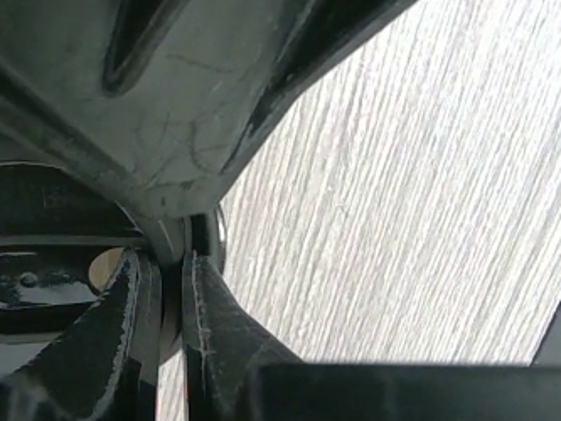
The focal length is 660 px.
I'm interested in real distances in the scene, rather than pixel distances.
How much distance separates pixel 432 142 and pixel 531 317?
107mm

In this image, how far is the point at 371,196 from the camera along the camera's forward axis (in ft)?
0.923

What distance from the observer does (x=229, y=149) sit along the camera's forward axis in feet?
0.274

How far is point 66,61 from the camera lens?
58 mm

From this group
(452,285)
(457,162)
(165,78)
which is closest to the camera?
(165,78)

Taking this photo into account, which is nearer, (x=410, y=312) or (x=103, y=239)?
(x=103, y=239)

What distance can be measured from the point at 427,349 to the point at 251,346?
24.6cm

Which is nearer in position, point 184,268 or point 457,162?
point 184,268

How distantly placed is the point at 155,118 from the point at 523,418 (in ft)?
0.159

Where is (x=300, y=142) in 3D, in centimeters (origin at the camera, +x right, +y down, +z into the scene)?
(0.7, -2.7, 26.4)

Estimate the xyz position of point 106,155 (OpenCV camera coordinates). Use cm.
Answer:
(-1.9, -0.6, 7.1)

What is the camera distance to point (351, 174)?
0.275 meters

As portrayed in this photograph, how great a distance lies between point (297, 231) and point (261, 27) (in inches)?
8.45

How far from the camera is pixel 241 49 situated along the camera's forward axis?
0.224 ft

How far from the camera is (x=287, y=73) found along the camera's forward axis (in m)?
0.075

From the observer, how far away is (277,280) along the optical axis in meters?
0.287

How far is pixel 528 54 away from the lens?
10.68 inches

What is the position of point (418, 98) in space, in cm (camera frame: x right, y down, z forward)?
(5.3, -4.4, 26.8)

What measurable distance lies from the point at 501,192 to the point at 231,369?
9.30 inches

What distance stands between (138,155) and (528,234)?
0.263 m

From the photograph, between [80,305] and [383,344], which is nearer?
[80,305]

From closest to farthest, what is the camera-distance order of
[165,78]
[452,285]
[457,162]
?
[165,78] < [457,162] < [452,285]

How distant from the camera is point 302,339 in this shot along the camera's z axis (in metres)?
0.303
